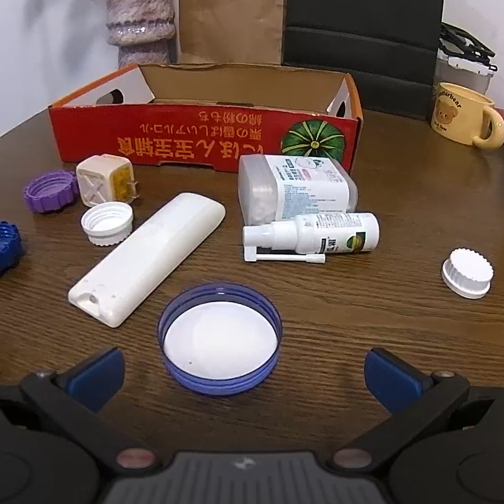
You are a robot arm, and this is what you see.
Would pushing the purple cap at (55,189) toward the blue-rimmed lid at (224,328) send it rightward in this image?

yes

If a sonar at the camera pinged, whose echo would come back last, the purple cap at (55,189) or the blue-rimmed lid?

the purple cap

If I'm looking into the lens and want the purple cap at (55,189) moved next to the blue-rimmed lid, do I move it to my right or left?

left

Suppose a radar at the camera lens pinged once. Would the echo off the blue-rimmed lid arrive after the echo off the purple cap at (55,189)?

no

